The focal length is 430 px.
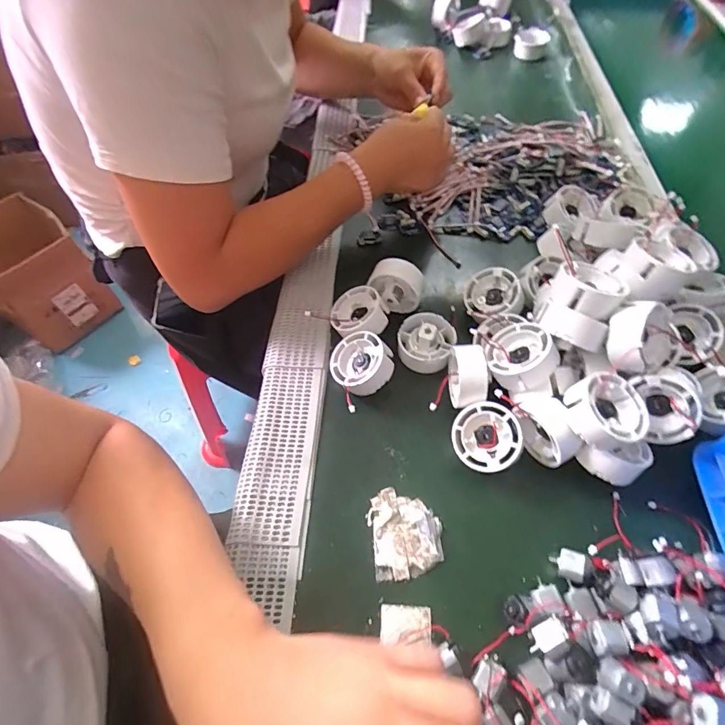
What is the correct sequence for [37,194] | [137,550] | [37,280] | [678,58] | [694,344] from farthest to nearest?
[37,194] → [37,280] → [678,58] → [694,344] → [137,550]

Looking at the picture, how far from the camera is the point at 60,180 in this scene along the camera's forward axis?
1.567 ft

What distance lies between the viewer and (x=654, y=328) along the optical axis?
33.8 cm

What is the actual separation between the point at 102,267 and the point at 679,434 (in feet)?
2.281

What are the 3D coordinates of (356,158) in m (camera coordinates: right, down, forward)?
(-0.006, -0.216, 0.455)

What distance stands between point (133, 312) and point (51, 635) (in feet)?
3.964

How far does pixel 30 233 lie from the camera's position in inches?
49.45

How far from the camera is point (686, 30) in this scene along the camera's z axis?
0.908 meters

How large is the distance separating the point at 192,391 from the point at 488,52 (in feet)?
2.935

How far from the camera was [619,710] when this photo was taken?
0.244m

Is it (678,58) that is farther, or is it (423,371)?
(678,58)

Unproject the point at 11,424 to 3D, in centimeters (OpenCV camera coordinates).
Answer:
(-20.0, 3.5, 24.4)

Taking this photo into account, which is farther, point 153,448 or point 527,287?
point 527,287

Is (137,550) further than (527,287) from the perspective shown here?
No

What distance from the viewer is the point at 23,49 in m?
0.348

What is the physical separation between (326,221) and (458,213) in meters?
0.176

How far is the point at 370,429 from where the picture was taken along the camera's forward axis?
15.43 inches

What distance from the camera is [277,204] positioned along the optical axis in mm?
421

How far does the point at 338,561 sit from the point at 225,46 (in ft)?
1.865

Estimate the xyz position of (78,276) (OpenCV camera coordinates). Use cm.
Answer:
(-76.8, -23.2, 115.9)

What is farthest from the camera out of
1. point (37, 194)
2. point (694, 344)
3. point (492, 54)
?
point (37, 194)

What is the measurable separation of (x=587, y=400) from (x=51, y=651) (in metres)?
0.425

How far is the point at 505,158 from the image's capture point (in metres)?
0.552
